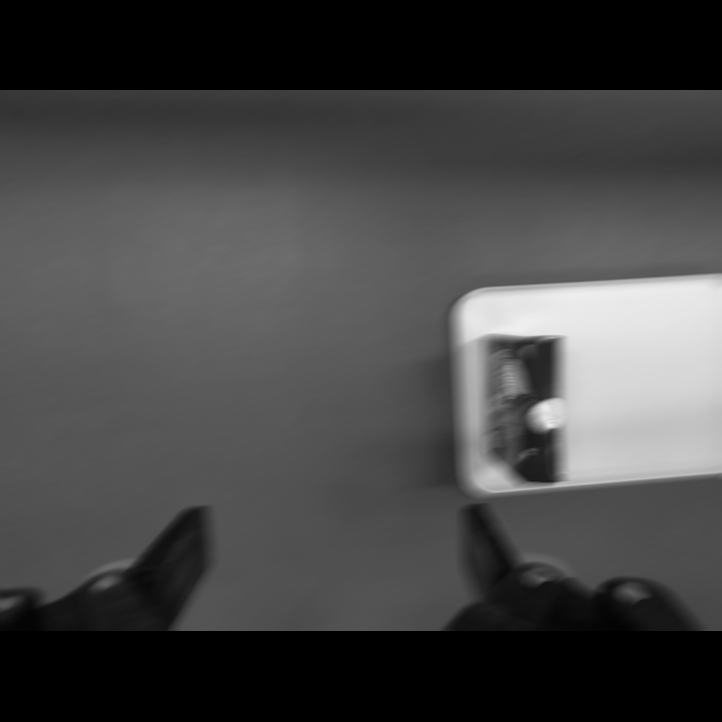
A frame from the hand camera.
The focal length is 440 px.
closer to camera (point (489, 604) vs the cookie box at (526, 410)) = Point (489, 604).
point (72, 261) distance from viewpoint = 45.6 centimeters.
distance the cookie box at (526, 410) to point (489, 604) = 31.5 centimeters.
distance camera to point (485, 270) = 48.2 centimeters.
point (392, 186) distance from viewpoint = 46.2 centimeters.
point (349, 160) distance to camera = 45.9 centimeters.
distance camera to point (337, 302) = 47.6 centimeters.
